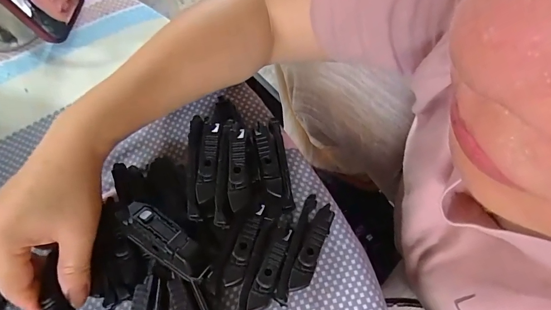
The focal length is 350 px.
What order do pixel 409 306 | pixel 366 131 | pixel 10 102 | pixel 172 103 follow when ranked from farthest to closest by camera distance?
pixel 366 131
pixel 409 306
pixel 10 102
pixel 172 103

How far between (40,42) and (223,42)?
0.688 feet

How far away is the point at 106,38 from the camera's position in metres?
0.36

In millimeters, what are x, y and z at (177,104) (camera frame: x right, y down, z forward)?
(-80, -41, 285)

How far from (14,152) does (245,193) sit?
0.23 m

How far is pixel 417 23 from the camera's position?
9.92 inches

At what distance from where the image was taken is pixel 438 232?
11.71 inches

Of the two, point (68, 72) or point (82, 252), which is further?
point (68, 72)

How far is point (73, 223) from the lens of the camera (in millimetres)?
221

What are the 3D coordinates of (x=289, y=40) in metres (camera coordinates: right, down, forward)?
(0.013, -0.101, 0.309)

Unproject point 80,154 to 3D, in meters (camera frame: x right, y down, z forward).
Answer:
(-0.124, -0.001, 0.221)

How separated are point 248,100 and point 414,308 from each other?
284mm

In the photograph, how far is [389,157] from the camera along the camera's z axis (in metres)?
0.46

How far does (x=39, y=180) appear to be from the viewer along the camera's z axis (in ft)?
0.70

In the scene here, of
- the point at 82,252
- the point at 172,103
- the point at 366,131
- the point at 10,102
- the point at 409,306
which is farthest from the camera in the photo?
the point at 366,131

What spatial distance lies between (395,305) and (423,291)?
94 millimetres

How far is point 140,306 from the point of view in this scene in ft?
0.80

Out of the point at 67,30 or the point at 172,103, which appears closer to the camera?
the point at 172,103

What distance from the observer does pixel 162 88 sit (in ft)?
0.88

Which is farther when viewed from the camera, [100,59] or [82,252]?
[100,59]

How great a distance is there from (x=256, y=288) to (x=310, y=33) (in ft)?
0.69

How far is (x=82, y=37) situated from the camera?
0.36 metres

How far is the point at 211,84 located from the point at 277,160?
0.286 ft
